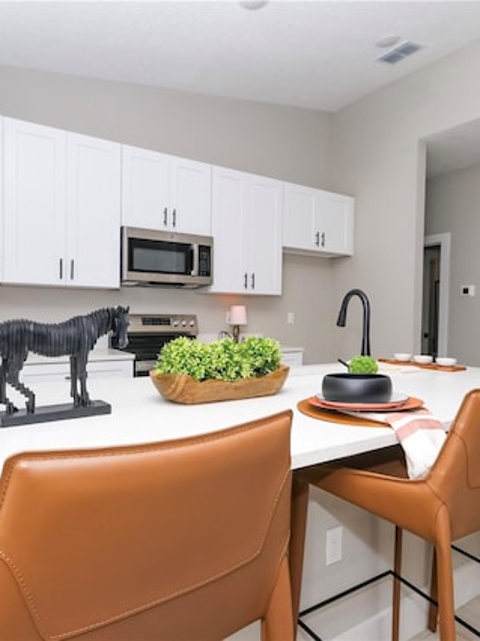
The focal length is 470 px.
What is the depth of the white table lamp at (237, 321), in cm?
409.0
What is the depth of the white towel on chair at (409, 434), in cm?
106.1
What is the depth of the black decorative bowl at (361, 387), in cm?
124.8
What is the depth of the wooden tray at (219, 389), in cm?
127.0
